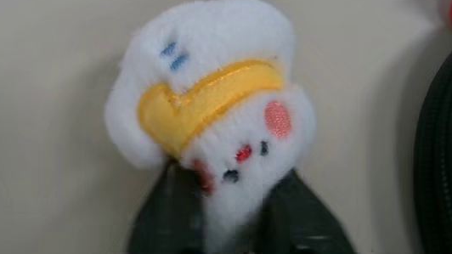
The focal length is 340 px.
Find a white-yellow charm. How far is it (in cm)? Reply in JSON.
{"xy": [206, 88], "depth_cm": 7.7}
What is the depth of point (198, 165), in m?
0.07
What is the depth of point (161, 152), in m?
0.09
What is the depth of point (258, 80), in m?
0.08
